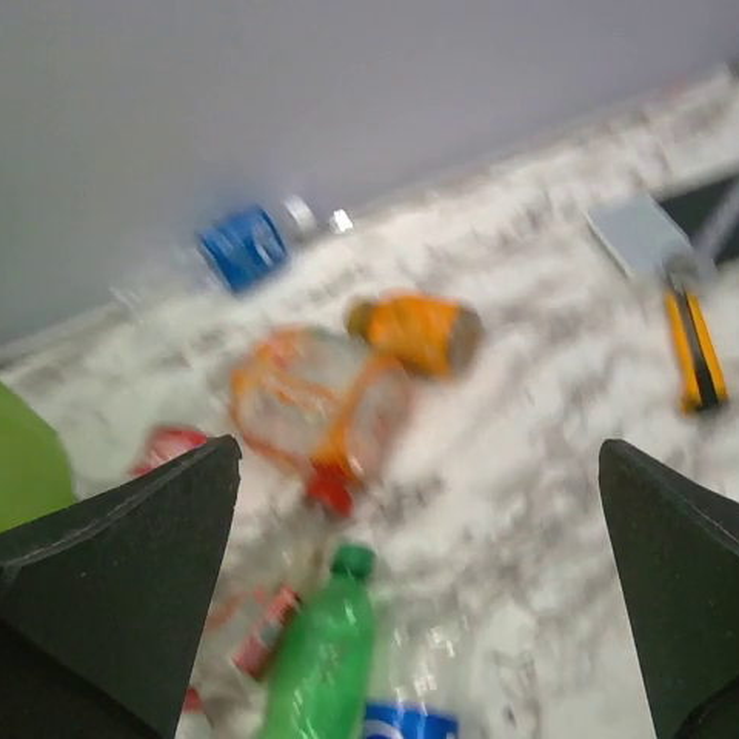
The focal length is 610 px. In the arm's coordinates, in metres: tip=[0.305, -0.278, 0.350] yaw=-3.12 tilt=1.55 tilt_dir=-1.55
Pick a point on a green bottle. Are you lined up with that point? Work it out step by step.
Green bottle: at (319, 681)
Going straight down, the gripper lands at: (483, 705)
Gap right in the picture ≈ -0.096 m
Gap up in the picture ≈ 0.006 m
Picture right, in the arm's axes = (cos(yaw), sin(yaw)) = (cos(-3.12), sin(-3.12)) = (-1.000, -0.022)
Picture up, in the arm's axes = (-sin(yaw), cos(yaw)) = (0.022, -1.000)
Move = gap right × picture right + gap up × picture up = -0.096 × (-1.000, -0.022) + 0.006 × (0.022, -1.000) = (0.096, -0.004) m
Goal = tip + move = (0.305, -0.278) + (0.096, -0.004) = (0.401, -0.282) m
Length of the move = √(0.096² + (-0.004)²) = 0.096 m
Lined up (within 0.02 m)? 0.096 ≥ 0.02, so no
